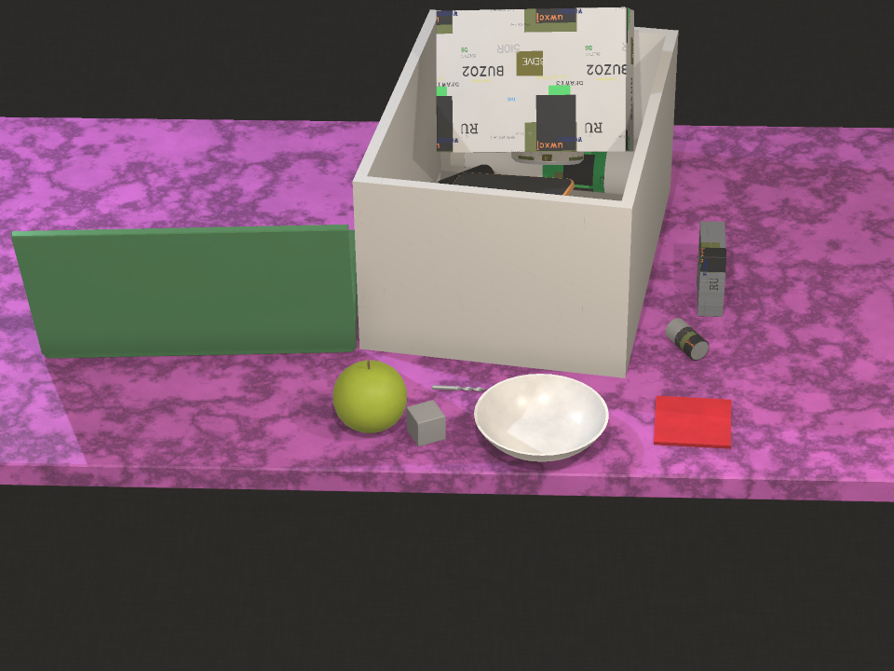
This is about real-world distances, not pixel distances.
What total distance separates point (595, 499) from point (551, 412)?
1.17 meters

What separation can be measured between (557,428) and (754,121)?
224.1cm

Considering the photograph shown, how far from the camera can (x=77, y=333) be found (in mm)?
2537

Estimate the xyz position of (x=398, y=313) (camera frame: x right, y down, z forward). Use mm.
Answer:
(-54, -24, 2544)

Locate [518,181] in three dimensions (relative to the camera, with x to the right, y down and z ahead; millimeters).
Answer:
(83, -180, 2686)

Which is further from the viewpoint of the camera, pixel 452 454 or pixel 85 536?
pixel 85 536

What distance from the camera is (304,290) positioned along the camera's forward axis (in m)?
2.48

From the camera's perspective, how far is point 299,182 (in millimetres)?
2875

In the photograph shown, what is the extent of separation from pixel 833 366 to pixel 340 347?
547 mm

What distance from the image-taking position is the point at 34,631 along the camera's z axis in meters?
3.39

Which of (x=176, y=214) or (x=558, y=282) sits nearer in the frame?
(x=558, y=282)

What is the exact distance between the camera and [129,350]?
256.7 cm

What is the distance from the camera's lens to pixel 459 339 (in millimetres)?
2547

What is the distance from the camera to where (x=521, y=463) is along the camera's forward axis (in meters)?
2.41

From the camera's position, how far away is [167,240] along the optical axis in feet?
7.88

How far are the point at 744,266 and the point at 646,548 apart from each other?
0.92 metres

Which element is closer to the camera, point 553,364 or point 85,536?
point 553,364
